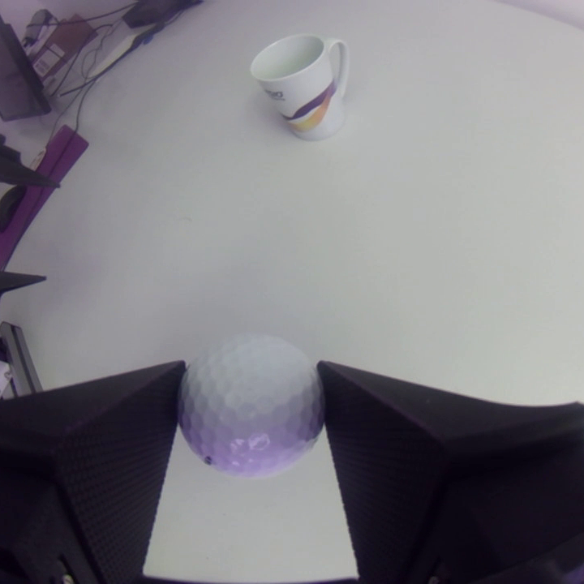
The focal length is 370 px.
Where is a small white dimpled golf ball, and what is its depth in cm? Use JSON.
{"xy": [250, 388], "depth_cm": 10.7}
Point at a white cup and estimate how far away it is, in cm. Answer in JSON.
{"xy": [282, 66], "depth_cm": 36.3}
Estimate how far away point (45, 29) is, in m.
0.956
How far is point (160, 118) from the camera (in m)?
0.579
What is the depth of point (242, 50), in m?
0.563
